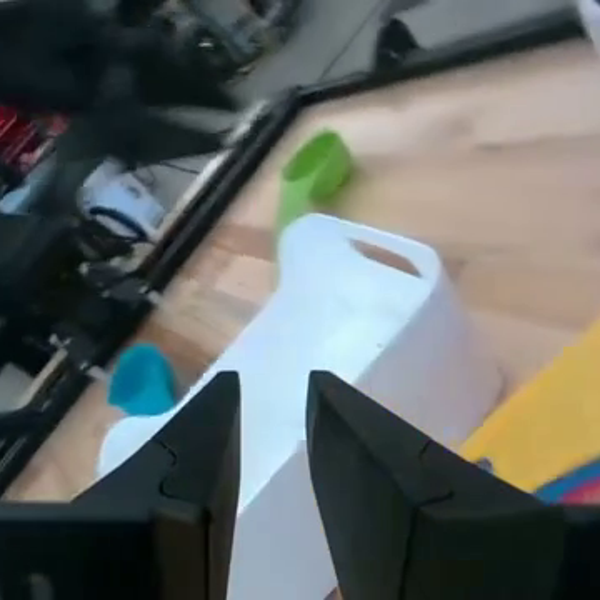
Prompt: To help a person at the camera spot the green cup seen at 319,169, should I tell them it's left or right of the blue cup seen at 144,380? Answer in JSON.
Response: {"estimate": "right"}

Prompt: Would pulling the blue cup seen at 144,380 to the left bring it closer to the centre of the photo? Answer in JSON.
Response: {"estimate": "no"}

